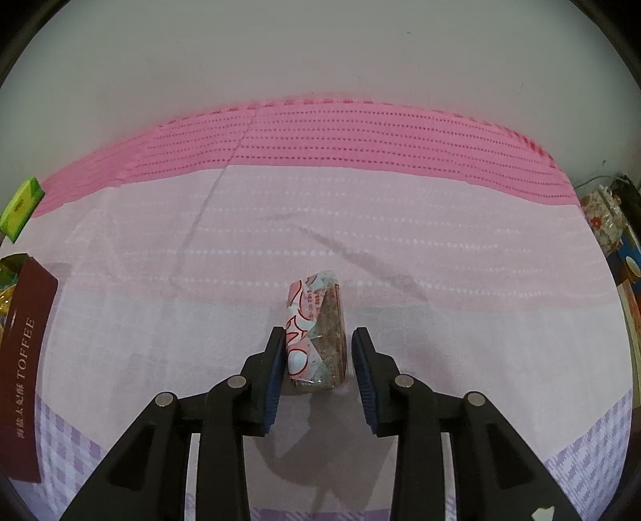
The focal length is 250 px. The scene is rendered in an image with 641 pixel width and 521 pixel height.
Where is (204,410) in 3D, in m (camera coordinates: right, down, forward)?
(-0.039, 0.047, 0.067)

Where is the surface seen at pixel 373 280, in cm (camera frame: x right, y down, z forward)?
(3.2, 0.5, 14.2)

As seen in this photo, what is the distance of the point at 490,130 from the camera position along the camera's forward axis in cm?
23.9

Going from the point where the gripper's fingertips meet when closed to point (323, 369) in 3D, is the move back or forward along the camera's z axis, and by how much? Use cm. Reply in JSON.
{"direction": "back", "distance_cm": 3.7}

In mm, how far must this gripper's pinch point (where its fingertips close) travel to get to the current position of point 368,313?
29

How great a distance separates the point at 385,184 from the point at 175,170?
0.207m

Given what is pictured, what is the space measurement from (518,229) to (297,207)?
0.195m

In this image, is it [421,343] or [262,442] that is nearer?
[262,442]

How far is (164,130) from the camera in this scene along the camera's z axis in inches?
10.20

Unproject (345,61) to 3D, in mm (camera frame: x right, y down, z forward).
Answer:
(33, -260, 221)

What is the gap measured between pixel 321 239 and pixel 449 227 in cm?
9.7

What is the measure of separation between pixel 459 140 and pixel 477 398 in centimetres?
28.2

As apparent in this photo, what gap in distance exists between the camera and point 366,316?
131mm

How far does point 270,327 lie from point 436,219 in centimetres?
14.0

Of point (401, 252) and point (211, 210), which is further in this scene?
point (211, 210)

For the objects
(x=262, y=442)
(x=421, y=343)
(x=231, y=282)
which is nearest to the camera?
(x=262, y=442)

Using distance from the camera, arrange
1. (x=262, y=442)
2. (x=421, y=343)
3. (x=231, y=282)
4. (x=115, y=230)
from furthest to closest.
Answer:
1. (x=115, y=230)
2. (x=231, y=282)
3. (x=421, y=343)
4. (x=262, y=442)

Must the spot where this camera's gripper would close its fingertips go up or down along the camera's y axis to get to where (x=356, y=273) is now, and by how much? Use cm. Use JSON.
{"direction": "up", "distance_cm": 3.5}

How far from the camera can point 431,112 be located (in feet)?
0.819

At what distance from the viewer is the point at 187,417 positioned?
63 millimetres

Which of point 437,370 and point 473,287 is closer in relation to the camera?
point 437,370

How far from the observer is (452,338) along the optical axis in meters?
0.121

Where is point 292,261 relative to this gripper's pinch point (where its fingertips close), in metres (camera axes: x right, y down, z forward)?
(-0.017, -0.043, 0.020)

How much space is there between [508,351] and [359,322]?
9.9cm

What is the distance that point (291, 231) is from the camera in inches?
6.35

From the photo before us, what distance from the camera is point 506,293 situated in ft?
0.443

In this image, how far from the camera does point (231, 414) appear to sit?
0.062 metres
